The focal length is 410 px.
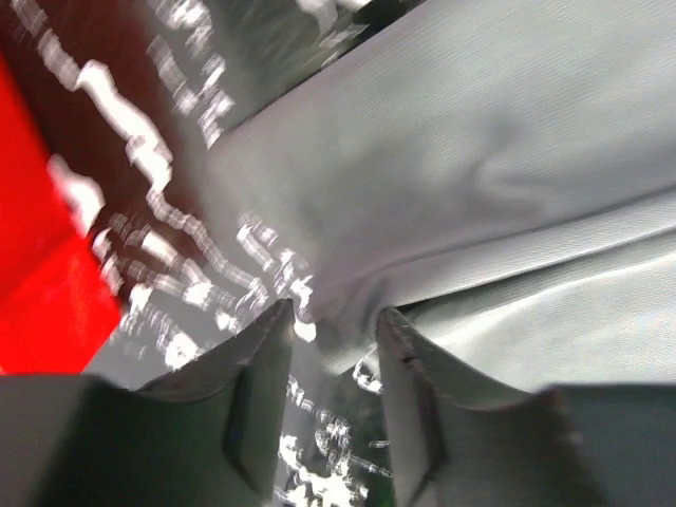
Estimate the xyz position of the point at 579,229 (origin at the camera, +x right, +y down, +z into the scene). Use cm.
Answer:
(8.5, -1.0, 14.4)

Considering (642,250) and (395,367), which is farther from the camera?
(642,250)

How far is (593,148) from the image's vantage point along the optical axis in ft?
0.439

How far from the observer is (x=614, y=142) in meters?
0.132

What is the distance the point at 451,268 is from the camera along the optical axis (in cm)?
15.9

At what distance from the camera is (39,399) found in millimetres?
33

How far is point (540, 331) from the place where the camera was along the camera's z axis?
177mm

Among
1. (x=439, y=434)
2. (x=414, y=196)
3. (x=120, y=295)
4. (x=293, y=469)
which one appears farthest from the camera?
(x=293, y=469)

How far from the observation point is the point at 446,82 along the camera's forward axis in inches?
5.20

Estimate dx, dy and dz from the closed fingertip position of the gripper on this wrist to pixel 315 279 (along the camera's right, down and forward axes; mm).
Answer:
(-9, -9, 43)

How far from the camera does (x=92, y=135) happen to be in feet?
0.565

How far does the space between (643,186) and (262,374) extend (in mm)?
136

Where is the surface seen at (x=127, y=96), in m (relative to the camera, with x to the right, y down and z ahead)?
(-0.083, -0.063, 0.160)

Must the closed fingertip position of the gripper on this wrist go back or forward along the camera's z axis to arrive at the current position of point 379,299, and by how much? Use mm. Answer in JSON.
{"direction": "forward", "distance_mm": 24}

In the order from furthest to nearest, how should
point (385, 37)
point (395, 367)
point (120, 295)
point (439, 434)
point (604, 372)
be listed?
point (120, 295)
point (604, 372)
point (385, 37)
point (395, 367)
point (439, 434)

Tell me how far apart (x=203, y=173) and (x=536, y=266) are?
0.452 feet

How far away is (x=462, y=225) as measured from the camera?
0.156 metres

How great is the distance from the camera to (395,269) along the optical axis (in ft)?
0.557

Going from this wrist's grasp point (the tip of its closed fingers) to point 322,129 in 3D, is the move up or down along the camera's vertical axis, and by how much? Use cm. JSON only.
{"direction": "up", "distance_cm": 6.6}

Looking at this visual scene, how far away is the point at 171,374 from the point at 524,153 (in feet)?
0.414

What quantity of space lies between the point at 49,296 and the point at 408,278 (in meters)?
0.152

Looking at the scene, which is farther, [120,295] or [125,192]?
[120,295]

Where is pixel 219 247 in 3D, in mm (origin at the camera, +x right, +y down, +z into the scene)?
(-56, -5, 193)

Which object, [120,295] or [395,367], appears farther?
[120,295]

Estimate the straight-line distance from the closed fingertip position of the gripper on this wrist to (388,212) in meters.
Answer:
0.045

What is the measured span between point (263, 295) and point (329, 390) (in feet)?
0.238

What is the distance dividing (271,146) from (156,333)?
13.9 cm
